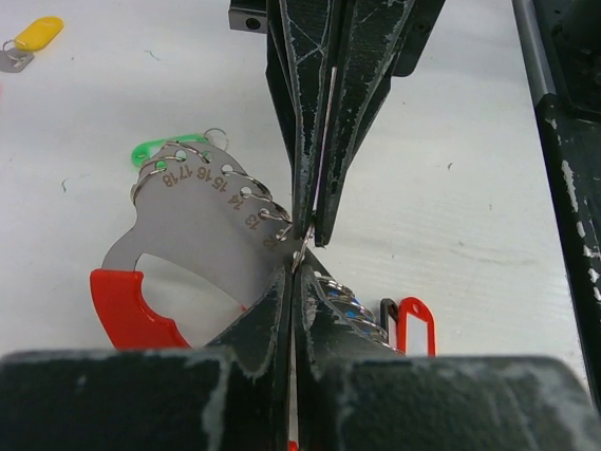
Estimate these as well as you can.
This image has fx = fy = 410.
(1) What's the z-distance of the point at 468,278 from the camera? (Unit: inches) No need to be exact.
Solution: around 9 inches
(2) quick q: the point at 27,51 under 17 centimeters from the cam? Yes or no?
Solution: no
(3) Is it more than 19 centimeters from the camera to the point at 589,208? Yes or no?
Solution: yes
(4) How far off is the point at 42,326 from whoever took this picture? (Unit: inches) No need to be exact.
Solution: around 8 inches
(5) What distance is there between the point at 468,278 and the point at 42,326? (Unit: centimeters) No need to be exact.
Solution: around 22 centimeters
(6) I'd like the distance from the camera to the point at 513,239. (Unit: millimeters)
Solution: around 255 millimeters
